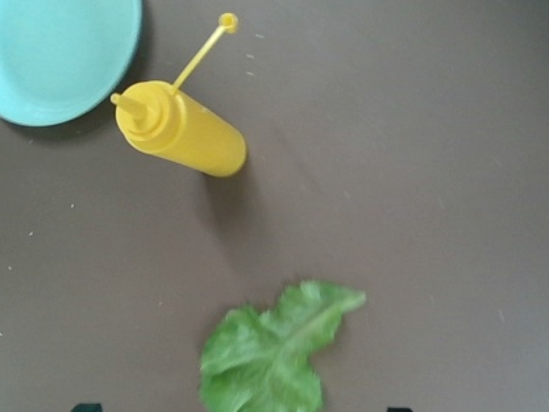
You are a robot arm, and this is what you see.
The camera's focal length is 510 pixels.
Between the bottle seen at [183, 134] and the leaf seen at [273, 363], the distance is 21.4 cm.
The camera is separated from the leaf seen at [273, 363] by 43.4 cm.
Measured from the camera, the closer of the bottle seen at [183, 134] and the spot at pixel [46, 208] is the bottle seen at [183, 134].
